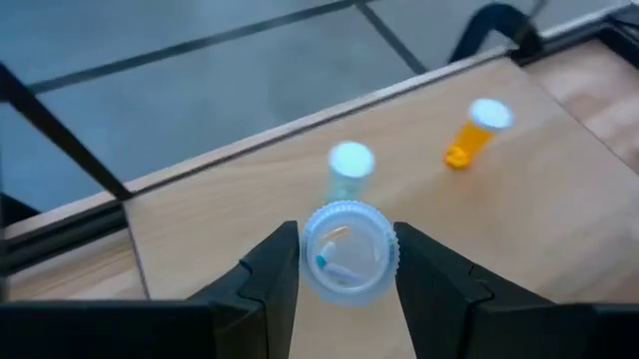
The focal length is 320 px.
Operator: Which one is farther, camera-wise: the spot at pixel column 371, row 200 or the spot at pixel column 211, row 112?
Robot: The spot at pixel column 211, row 112
Operator: What's the camera's distance to the spot at pixel column 17, row 66?
Robot: ~1546 mm
Operator: What's the camera depth reading for the spot at pixel column 591, row 242?
Robot: ~250 mm
Operator: depth check: the spot at pixel column 306, row 31 vs the spot at pixel column 276, row 199, which is farther
Robot: The spot at pixel column 306, row 31
Operator: How much distance separates the camera from the spot at pixel column 99, row 218?
Robot: ~268 mm
